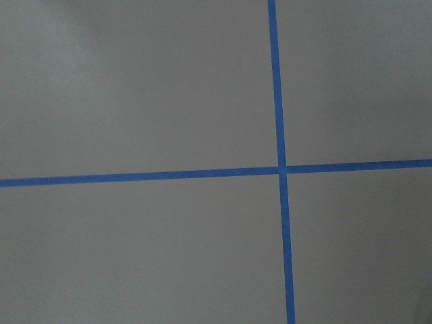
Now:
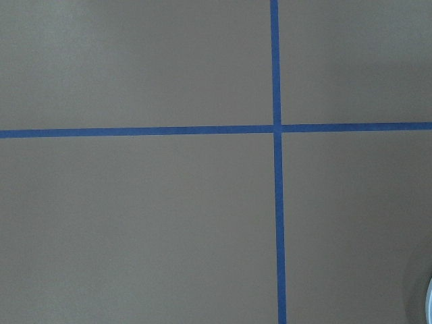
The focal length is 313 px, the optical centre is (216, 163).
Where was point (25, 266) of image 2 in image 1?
[36, 313]
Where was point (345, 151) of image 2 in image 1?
[351, 191]
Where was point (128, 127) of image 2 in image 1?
[134, 173]
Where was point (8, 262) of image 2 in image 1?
[20, 310]
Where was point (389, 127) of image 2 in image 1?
[394, 165]
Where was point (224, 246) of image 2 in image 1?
[233, 289]
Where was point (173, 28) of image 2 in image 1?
[175, 72]
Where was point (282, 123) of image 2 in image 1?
[287, 164]
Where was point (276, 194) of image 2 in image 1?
[283, 235]
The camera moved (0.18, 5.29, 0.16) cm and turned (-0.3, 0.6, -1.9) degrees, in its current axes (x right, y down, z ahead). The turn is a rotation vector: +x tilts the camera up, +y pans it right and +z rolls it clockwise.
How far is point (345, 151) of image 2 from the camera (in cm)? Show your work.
Same point in image 1: (351, 191)
Lens distortion: small
Without the rotation = (351, 191) rotated by (0.3, -0.6, 1.9) degrees = (346, 194)
Shift in y = 194 - 151 = 43 px
Pixels from centre = 194 - 163 = 31 px
Depth = (focal length * move down - pixels from centre * move ahead) / shift = (313 * 5.29 - 31 * 0.16) / 43 = (1655.77 - 4.96) / 43 = 1650.81 / 43 = 38.4 cm
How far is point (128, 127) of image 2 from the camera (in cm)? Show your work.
Same point in image 1: (134, 173)
Lens distortion: small
Without the rotation = (134, 173) rotated by (0.3, -0.6, 1.9) degrees = (130, 169)
Shift in y = 169 - 127 = 42 px
Pixels from centre = 169 - 163 = 6 px
Depth = (focal length * move down - pixels from centre * move ahead) / shift = (313 * 5.29 - 6 * 0.16) / 42 = (1655.77 - 0.96) / 42 = 1654.81 / 42 = 39.4 cm
